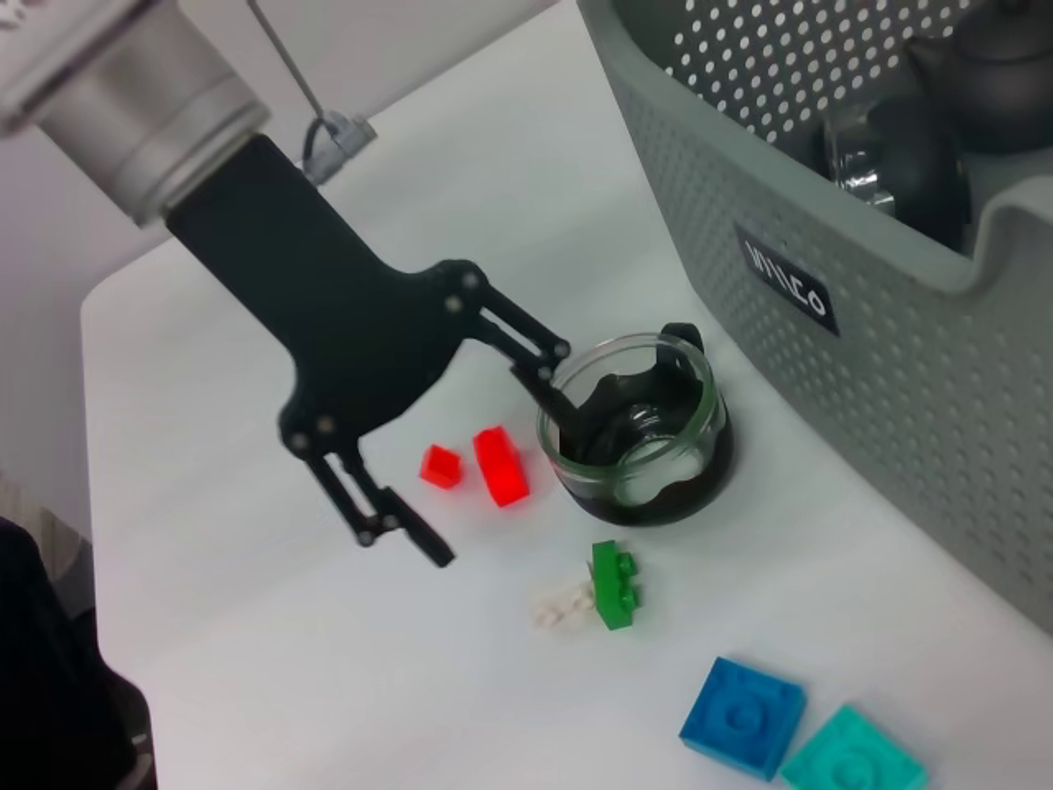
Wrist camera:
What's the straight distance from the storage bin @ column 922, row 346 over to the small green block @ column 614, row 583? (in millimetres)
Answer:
158 millimetres
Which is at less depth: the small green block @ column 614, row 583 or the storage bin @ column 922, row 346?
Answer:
the storage bin
